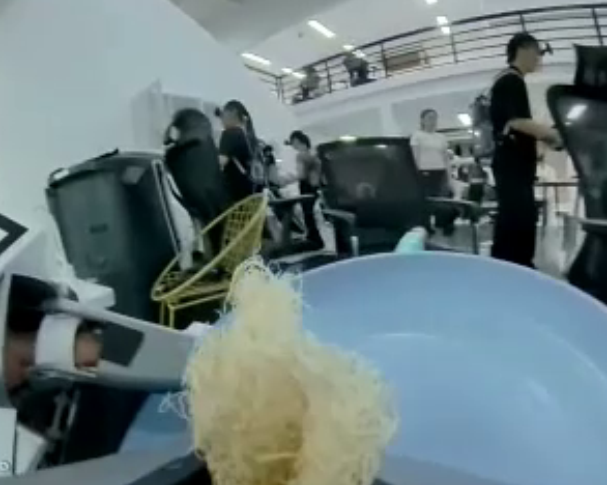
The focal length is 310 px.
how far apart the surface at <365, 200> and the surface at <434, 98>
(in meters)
Roughly 4.50 m.
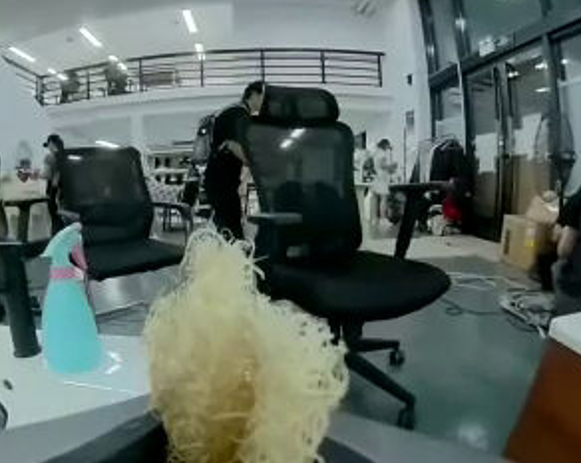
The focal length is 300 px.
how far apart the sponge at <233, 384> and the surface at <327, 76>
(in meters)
Roughly 6.14 m.
